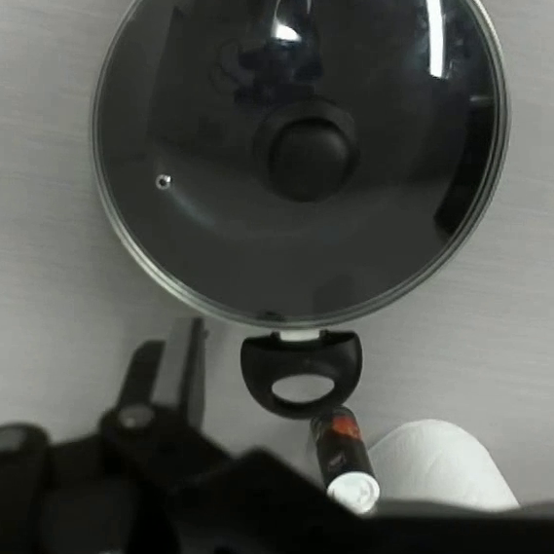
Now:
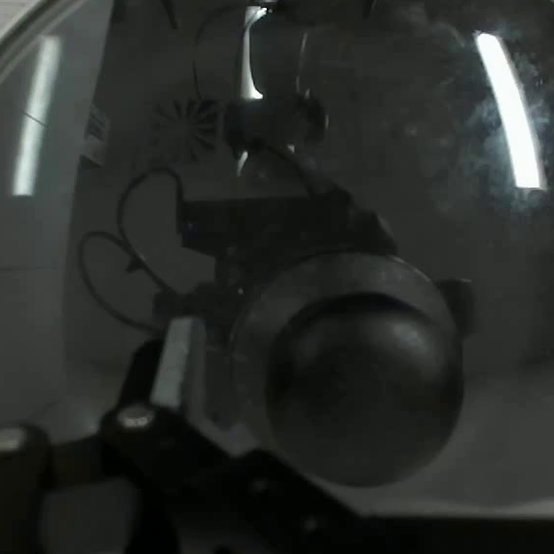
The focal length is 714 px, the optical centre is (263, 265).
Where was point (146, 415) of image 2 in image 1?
on the gripper
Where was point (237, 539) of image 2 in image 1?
on the gripper
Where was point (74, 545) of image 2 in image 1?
on the gripper
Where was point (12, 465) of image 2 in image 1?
on the gripper
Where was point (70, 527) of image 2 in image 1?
on the gripper
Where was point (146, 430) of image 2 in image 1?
on the gripper
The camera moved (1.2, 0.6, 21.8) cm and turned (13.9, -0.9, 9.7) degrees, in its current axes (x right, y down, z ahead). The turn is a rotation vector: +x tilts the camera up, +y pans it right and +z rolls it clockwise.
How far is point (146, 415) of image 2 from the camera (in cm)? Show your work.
Match in image 1: it moves with the camera, so can't triangulate
Depth ~ 11.5 cm
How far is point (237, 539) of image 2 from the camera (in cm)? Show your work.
Match in image 1: it moves with the camera, so can't triangulate
Depth ~ 8.8 cm
